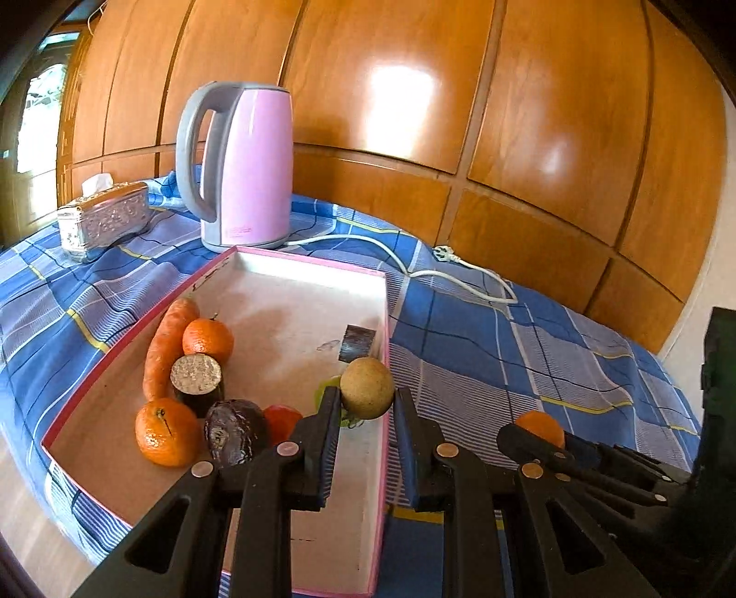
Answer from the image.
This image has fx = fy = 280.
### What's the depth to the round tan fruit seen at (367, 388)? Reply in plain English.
The camera is separated from the round tan fruit seen at (367, 388) by 4.4 in.

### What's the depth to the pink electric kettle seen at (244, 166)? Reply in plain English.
The camera is separated from the pink electric kettle seen at (244, 166) by 11.6 in.

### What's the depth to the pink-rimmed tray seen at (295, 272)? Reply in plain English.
The camera is separated from the pink-rimmed tray seen at (295, 272) by 12.3 in.

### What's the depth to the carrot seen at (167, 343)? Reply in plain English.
The camera is separated from the carrot seen at (167, 343) by 6.4 in.

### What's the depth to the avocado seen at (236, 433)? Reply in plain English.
The camera is separated from the avocado seen at (236, 433) by 4.5 in.

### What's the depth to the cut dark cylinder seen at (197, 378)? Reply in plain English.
The camera is separated from the cut dark cylinder seen at (197, 378) by 5.7 in.

